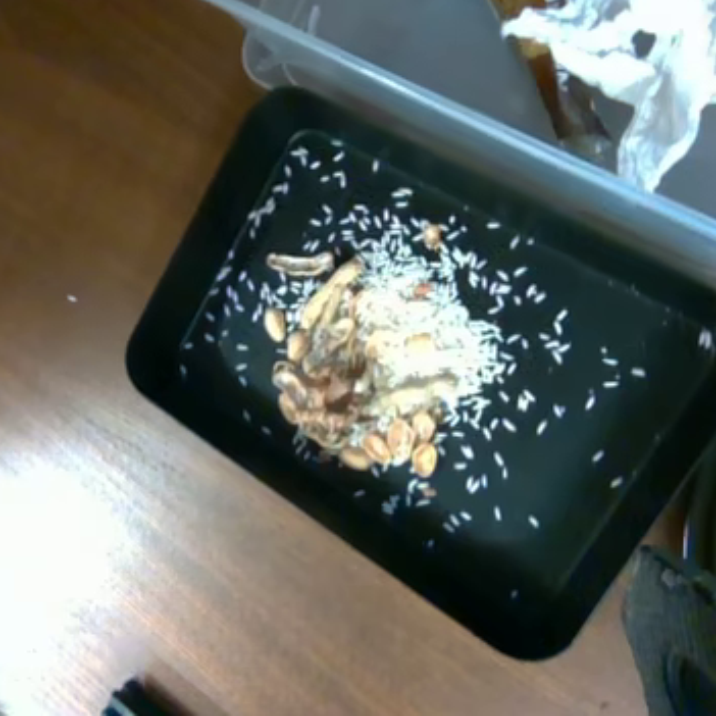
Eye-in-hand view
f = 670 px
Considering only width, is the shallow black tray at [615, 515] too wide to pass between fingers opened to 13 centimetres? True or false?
True

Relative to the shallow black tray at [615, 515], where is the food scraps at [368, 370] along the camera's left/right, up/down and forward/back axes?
11.7 centimetres to the left; 7.0 centimetres up; 4.0 centimetres forward

